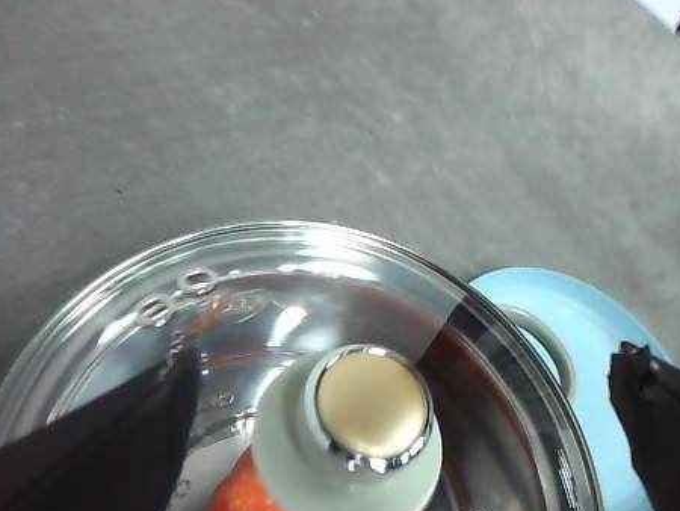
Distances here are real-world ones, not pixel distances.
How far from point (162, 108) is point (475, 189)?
0.275m

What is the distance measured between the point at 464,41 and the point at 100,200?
451 millimetres

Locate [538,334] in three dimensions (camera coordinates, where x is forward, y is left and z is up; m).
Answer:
(0.372, -0.109, -0.044)

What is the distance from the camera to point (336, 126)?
2.018ft

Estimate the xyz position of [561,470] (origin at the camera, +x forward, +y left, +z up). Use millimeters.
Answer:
(310, -101, -99)

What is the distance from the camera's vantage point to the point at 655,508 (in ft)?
0.370

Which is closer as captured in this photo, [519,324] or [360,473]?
[360,473]

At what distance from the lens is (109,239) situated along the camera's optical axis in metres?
0.482

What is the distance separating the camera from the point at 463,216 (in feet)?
1.923

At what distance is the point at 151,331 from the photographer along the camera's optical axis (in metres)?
0.306

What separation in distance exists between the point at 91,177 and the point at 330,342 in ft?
0.817

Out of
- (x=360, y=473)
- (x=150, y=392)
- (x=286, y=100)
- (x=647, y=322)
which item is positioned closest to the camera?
(x=150, y=392)

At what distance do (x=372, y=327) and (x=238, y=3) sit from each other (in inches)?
17.95

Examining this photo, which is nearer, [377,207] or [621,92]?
[377,207]

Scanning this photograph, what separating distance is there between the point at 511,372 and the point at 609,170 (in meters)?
0.418

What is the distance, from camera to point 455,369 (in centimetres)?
35.0

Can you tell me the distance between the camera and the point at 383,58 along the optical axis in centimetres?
69.9

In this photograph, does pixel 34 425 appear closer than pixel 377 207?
Yes

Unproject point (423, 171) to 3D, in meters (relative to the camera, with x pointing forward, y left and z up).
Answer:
(0.608, -0.075, 0.075)

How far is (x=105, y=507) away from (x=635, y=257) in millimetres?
590

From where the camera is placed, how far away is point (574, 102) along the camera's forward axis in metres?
0.743

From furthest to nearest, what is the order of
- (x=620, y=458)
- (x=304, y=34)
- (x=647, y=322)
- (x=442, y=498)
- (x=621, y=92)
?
(x=621, y=92), (x=304, y=34), (x=647, y=322), (x=620, y=458), (x=442, y=498)

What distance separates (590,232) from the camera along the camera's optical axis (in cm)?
61.4
